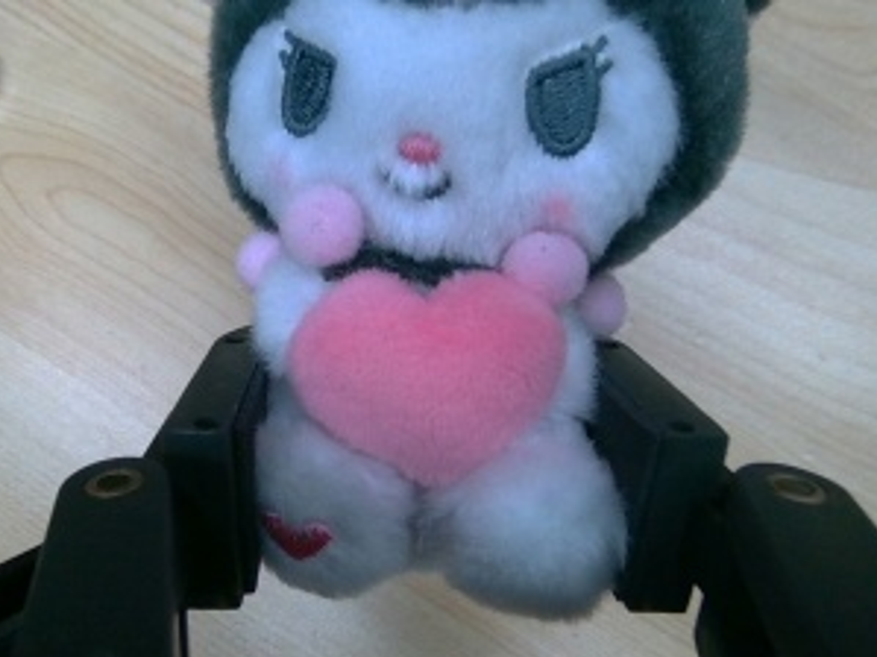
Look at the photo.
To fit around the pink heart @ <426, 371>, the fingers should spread 0.028 m.
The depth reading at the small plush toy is 0.068 m.
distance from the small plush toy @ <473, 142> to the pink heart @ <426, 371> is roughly 0.025 m
